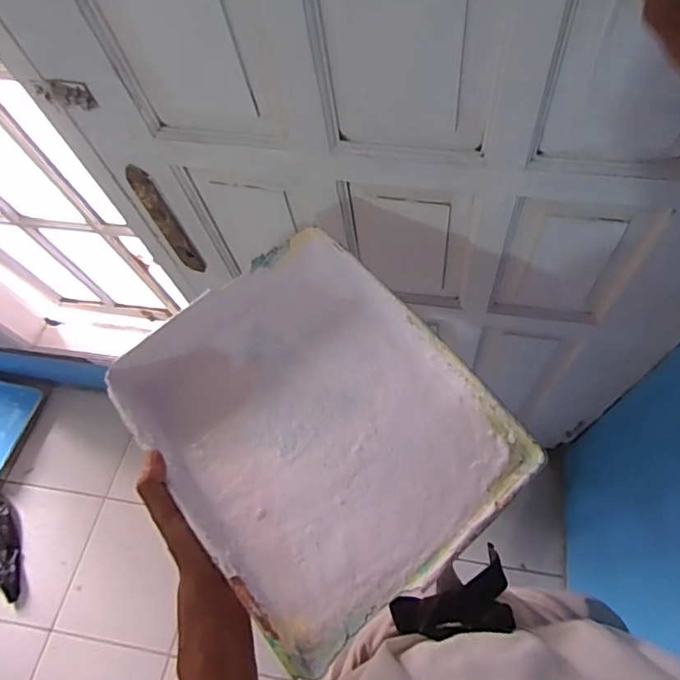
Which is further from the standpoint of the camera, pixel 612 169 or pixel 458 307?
pixel 458 307

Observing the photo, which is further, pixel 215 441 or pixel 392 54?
pixel 215 441

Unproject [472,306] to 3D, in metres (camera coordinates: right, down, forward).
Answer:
(0.222, -0.058, 0.843)

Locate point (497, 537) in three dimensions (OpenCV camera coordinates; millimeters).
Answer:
(432, 525, 1431)

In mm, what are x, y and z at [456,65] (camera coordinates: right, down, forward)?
(111, -262, 459)

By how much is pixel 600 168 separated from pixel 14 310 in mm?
1487

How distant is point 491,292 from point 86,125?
594 mm

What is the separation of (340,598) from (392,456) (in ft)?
0.415

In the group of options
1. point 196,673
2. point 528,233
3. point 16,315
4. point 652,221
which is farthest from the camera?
point 16,315

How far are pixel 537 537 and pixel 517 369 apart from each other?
24.13 inches

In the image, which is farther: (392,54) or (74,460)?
(74,460)

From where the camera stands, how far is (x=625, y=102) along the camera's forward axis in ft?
1.465

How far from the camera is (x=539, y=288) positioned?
772 mm

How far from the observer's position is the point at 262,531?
1.644 ft

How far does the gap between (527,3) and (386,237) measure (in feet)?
1.468

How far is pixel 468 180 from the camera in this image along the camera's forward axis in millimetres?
591

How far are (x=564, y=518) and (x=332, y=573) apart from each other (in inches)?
44.44

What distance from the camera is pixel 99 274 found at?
4.518 feet

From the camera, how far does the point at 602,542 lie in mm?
1112

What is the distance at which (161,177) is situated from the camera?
27.48 inches

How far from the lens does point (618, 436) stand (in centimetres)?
104.3

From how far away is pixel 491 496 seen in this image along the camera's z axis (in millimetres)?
481

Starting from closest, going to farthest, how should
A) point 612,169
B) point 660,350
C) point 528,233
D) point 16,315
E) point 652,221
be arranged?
point 612,169 → point 652,221 → point 528,233 → point 660,350 → point 16,315
